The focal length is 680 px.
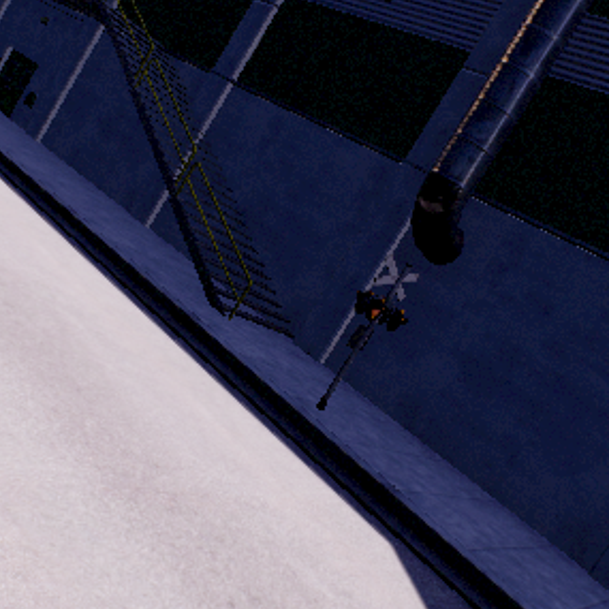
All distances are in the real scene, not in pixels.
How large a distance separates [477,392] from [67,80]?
64.5 feet

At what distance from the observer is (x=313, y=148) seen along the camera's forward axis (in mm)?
17785

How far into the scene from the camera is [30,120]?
85.7 feet

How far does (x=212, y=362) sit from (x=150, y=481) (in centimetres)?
496

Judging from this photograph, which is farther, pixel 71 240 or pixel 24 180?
pixel 24 180

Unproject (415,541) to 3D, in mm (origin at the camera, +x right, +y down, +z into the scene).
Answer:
(1403, 2982, 8479)

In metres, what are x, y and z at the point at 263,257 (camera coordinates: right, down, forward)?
(-1.02, -1.20, 17.73)

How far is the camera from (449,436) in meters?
13.5

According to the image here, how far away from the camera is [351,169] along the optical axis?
55.3ft

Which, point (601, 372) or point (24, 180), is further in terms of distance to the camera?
point (24, 180)

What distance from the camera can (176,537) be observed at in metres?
5.52

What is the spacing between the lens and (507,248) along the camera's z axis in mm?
13890

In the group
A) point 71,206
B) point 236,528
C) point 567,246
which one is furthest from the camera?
point 71,206

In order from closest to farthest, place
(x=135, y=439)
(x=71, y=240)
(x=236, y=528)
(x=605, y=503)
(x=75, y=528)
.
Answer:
(x=75, y=528) → (x=236, y=528) → (x=135, y=439) → (x=605, y=503) → (x=71, y=240)

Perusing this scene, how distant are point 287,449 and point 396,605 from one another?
120 inches

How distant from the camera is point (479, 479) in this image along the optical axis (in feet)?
42.4

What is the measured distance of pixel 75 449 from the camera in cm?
596

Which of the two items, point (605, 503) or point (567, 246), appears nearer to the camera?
point (605, 503)

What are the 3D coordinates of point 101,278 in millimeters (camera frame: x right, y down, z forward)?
(-3611, -451, 12418)

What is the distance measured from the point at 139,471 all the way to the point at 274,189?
1280cm

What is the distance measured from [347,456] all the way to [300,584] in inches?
148

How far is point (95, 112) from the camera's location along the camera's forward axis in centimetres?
2417

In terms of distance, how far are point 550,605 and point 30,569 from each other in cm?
673
